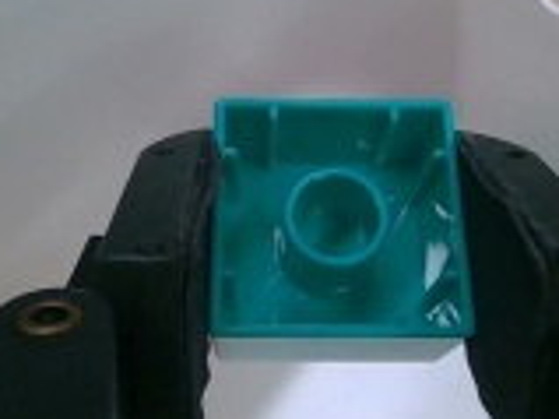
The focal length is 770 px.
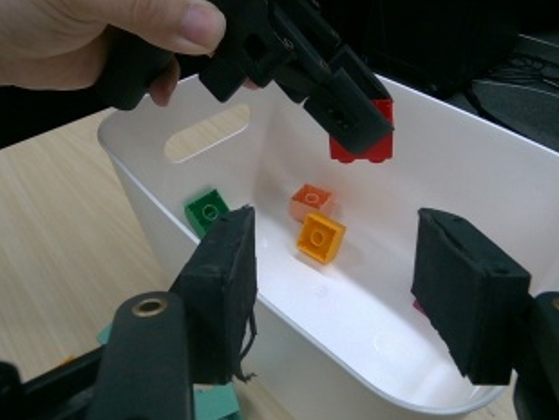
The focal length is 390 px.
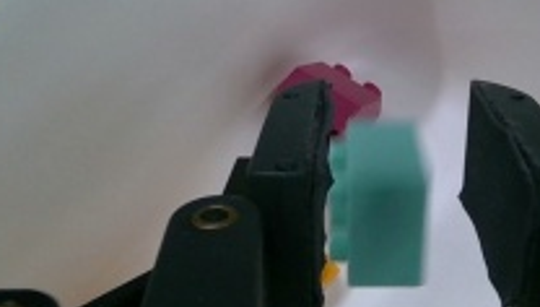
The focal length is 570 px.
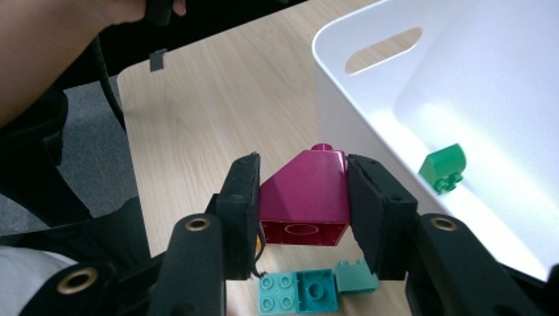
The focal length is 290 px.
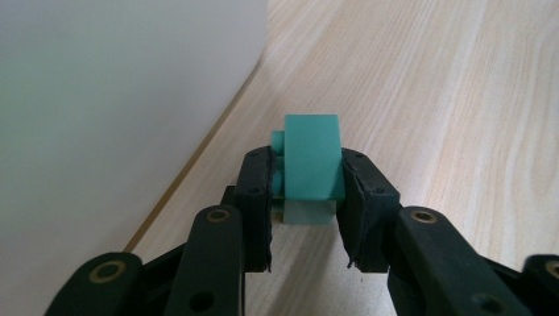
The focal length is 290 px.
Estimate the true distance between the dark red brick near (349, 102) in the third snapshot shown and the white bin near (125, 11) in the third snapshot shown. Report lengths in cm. 10.4 cm
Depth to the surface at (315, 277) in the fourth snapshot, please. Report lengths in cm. 24.3 cm
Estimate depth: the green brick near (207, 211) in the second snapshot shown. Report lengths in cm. 34.1 cm
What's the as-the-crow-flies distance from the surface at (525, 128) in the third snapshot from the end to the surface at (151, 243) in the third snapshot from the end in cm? 17.9 cm
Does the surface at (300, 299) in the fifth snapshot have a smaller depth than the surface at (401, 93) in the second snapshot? Yes
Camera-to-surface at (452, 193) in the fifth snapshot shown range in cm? 12.4 cm
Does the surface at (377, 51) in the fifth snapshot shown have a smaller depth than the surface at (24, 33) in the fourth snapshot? Yes
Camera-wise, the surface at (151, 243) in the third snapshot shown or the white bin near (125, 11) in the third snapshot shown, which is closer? The white bin near (125, 11) in the third snapshot shown
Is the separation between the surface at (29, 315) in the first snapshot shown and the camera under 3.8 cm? No
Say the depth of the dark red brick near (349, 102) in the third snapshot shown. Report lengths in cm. 21.8 cm
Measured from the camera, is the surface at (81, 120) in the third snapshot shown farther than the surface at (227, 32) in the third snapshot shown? No
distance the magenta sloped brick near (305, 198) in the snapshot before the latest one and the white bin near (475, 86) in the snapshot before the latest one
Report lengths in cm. 27.6 cm
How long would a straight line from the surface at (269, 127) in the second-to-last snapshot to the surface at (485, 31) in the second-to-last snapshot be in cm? 23.4 cm
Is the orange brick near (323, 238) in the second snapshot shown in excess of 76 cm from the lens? No
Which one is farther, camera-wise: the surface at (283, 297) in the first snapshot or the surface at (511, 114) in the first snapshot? The surface at (511, 114) in the first snapshot
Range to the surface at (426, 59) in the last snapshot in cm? 15.9 cm
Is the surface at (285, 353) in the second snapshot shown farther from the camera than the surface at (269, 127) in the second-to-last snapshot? No
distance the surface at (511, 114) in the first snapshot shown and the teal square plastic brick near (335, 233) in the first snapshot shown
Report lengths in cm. 15.4 cm
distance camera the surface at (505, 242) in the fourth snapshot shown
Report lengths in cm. 25.1 cm
